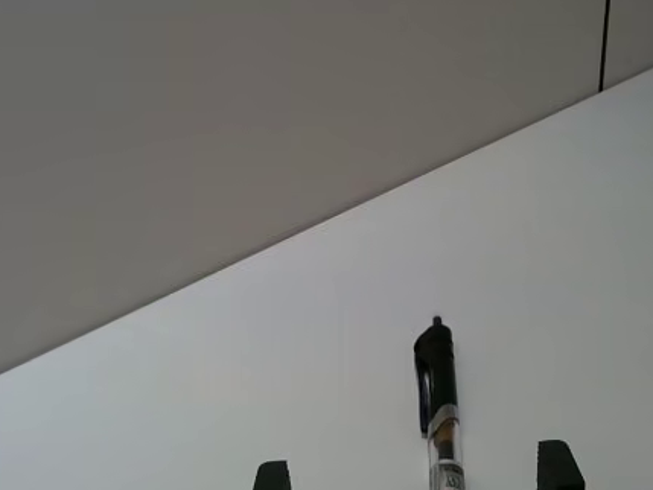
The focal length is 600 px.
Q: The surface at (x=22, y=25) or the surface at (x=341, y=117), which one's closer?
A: surface at (x=22, y=25)
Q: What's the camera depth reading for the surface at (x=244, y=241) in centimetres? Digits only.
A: 33.0
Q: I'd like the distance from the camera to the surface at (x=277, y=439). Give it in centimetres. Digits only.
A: 22.0
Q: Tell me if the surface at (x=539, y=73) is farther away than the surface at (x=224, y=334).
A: yep
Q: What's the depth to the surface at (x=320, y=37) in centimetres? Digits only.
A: 30.4
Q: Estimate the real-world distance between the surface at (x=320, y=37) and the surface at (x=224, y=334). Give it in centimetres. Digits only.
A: 15.3
